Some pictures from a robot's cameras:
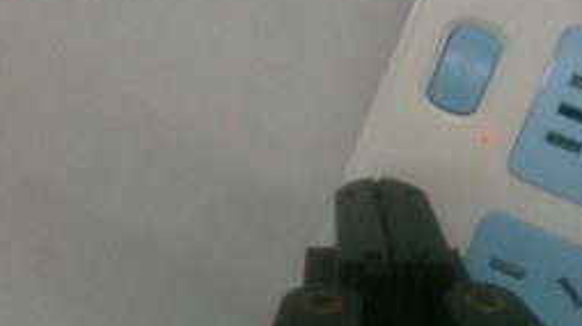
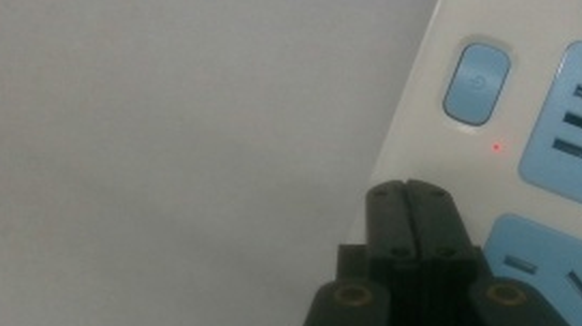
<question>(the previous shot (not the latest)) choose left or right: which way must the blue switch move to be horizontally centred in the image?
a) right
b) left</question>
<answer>b</answer>
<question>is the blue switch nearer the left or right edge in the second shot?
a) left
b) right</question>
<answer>b</answer>
